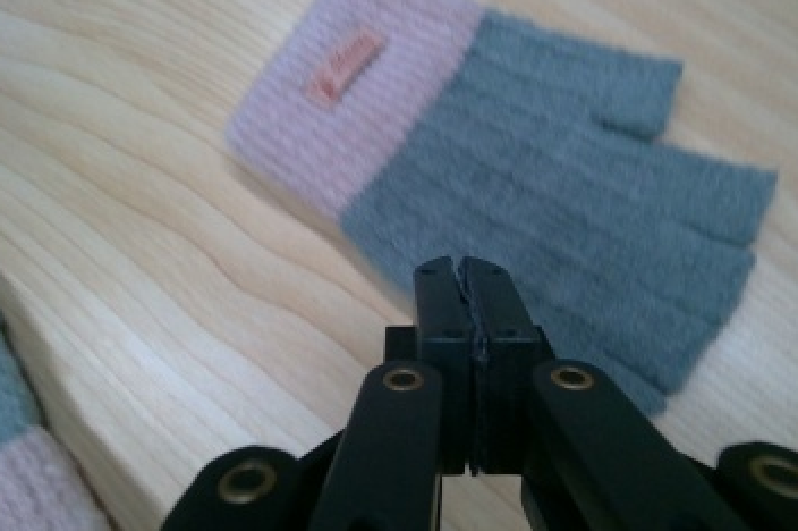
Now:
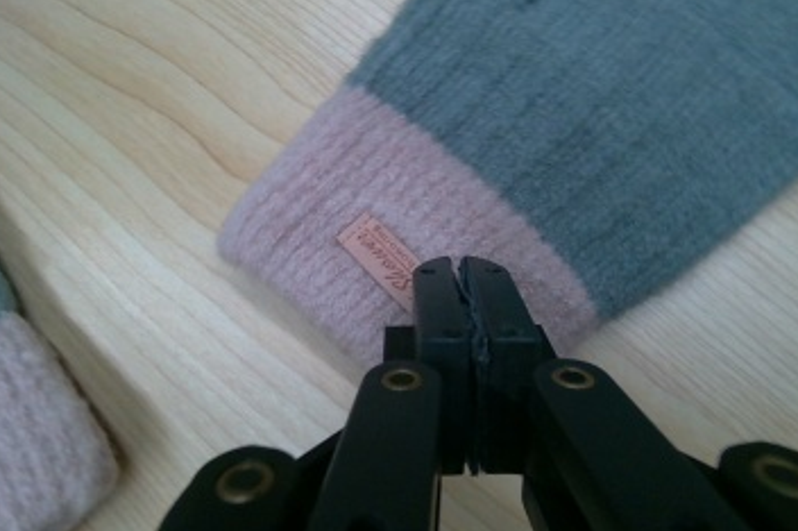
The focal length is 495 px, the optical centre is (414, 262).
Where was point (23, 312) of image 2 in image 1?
[46, 423]
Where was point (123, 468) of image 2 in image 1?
out of view
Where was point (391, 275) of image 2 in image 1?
hidden
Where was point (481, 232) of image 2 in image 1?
hidden
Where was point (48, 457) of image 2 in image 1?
out of view
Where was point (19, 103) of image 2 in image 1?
[50, 226]
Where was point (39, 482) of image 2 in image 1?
out of view
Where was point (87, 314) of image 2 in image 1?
[105, 423]
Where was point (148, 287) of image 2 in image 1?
[163, 396]
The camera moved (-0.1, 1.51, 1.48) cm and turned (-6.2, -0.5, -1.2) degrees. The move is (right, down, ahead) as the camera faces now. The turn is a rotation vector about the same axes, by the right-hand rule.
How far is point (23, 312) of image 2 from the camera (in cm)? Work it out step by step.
Same point in image 1: (46, 423)
Lens distortion: small
With the camera's turn undone = (46, 423) rotated by (6.2, 0.5, 1.2) degrees = (60, 357)
Parallax in y = 357 − 312 = 45 px
Pixels from centre = 357 − 262 = 95 px
Depth = (focal length × move down − pixels from centre × move ahead) ÷ parallax = (495 × 1.51 − 95 × 1.48) ÷ 45 = (747.45 − 140.6) ÷ 45 = 606.85 ÷ 45 = 13.5 cm
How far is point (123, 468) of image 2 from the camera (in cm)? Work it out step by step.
Same point in image 1: out of view, so can't triangulate
Depth by eye ≈ 12.4 cm
